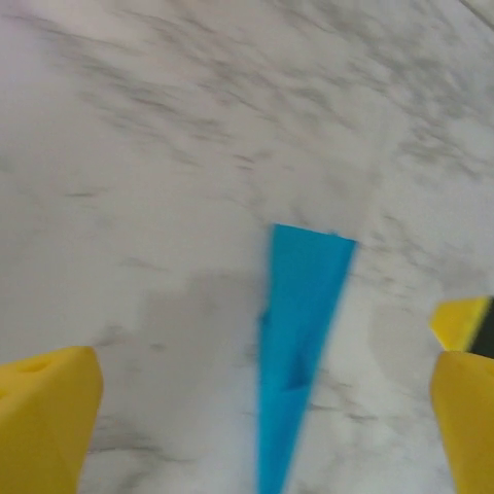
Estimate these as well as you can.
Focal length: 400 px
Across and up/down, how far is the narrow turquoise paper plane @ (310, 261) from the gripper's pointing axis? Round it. right by 3 centimeters, down by 8 centimeters
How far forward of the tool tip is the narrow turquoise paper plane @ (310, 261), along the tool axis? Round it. about 17 centimeters
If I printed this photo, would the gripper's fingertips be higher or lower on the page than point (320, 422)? higher
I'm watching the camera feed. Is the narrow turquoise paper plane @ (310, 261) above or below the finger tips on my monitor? above
